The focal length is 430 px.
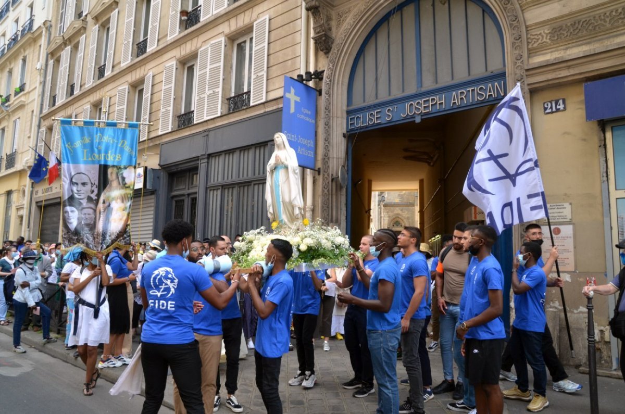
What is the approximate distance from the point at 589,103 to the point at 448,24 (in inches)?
139

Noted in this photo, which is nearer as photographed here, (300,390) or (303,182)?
(300,390)

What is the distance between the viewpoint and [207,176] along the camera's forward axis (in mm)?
12930

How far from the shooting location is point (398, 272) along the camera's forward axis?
400 cm

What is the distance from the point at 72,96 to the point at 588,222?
20.5 m

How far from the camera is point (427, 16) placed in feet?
30.0

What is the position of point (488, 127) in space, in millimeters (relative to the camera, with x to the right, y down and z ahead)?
(2376, -1077, 5777)

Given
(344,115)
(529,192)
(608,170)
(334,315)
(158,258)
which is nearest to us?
(158,258)

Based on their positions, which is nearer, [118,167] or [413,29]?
[118,167]

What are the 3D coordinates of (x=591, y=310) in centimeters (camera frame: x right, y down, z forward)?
(270, 100, 412)

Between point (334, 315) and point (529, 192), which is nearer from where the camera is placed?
point (529, 192)

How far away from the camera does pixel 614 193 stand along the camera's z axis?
20.7ft

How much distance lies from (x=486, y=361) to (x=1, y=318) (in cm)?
1148

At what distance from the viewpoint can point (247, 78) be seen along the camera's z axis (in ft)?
41.4

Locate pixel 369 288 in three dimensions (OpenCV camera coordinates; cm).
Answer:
(59, 84, 439)

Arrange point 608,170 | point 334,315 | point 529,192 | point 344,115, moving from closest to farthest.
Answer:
1. point 529,192
2. point 608,170
3. point 334,315
4. point 344,115

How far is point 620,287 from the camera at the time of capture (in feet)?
14.0

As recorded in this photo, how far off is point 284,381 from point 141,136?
481 inches

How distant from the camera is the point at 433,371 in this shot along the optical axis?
6.19 metres

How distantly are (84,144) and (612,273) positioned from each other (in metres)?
8.04

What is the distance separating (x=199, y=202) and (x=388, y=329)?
32.9 ft

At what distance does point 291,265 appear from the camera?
4398 millimetres

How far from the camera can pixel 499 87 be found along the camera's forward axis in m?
7.81
